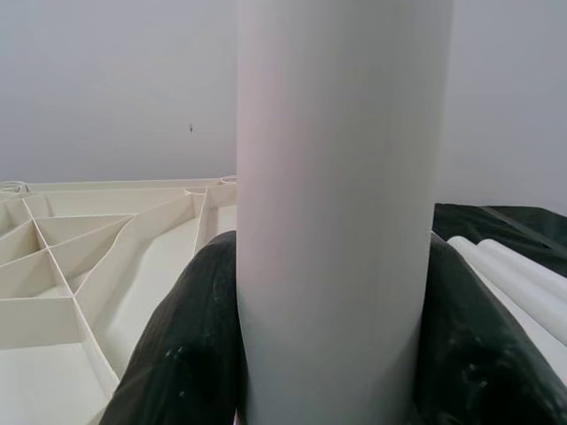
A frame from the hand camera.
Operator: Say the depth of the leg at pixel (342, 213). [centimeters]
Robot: 5.5cm.
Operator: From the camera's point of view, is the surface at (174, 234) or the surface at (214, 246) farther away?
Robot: The surface at (174, 234).
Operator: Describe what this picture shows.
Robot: A large white cylinder stands up close between two dark gripper fingers, with a cream-coloured ribbed panel on the left, white rods and dark material on the right, and a plain pale wall behind.
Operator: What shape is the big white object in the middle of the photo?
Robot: a cylinder
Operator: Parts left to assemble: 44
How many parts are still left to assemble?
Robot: There are 44 parts left to assemble.
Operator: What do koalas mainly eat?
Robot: eucalyptus leaves
